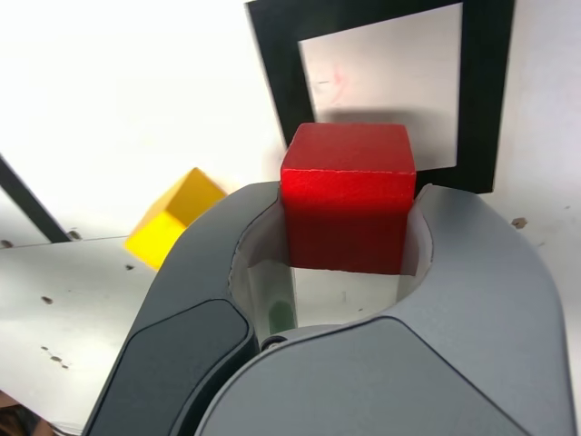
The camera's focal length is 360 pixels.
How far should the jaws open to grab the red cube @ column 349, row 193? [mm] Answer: About 39 mm.
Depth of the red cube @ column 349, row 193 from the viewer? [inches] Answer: About 4.1 in.
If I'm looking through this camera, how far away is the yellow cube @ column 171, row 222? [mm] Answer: About 164 mm.
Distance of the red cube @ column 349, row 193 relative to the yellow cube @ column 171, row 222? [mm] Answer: About 95 mm.
